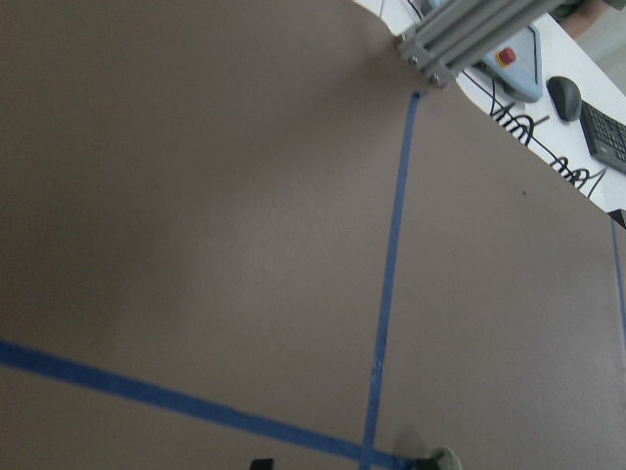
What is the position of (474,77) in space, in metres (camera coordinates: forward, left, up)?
(0.765, -0.271, 0.269)

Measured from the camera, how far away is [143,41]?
0.969 feet

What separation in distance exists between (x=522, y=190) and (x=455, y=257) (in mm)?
180

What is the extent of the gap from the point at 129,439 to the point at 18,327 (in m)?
0.073

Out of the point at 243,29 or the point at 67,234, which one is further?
the point at 243,29

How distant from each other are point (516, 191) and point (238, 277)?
37.8 centimetres

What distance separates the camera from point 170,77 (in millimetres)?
299

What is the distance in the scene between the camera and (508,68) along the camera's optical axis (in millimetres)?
787

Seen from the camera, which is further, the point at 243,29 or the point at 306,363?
the point at 243,29

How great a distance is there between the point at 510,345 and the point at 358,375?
7.35 inches

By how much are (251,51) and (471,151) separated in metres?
0.265

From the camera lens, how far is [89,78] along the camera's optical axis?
0.266m

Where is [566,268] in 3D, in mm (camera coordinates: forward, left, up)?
(534, -297, -37)

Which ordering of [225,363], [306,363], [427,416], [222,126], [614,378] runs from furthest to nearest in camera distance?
[614,378] → [427,416] → [222,126] → [306,363] → [225,363]

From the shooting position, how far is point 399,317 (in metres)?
0.349

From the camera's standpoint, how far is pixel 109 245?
9.55 inches

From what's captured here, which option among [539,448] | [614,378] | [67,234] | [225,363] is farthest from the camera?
[614,378]

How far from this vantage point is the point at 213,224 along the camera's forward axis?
0.283 meters

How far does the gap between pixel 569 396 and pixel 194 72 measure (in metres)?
0.459

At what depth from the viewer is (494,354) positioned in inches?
15.82

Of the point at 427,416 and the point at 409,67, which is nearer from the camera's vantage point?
the point at 427,416

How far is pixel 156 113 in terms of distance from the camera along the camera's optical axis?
284mm

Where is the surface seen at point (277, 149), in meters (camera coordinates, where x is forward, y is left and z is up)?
(0.333, 0.026, 0.065)
